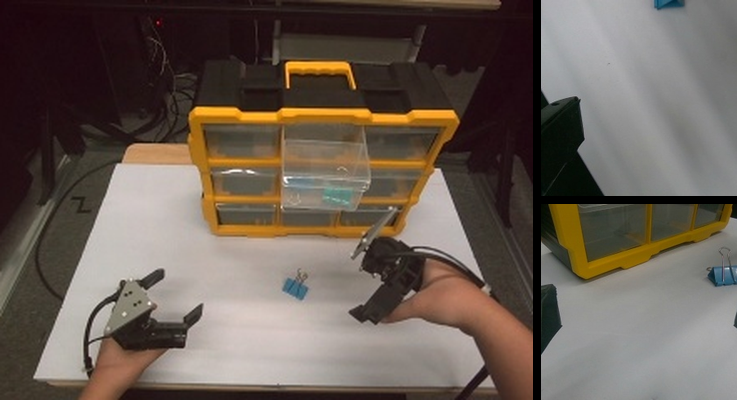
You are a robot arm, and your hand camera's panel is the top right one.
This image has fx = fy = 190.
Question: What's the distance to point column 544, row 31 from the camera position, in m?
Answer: 0.213 m

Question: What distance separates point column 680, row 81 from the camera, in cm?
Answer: 19.3 cm

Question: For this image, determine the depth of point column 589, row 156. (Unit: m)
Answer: 0.211 m

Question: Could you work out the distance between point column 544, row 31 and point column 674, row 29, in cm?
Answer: 13.7 cm

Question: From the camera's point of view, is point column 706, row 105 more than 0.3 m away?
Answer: Nope

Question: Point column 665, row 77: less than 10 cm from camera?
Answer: Nope

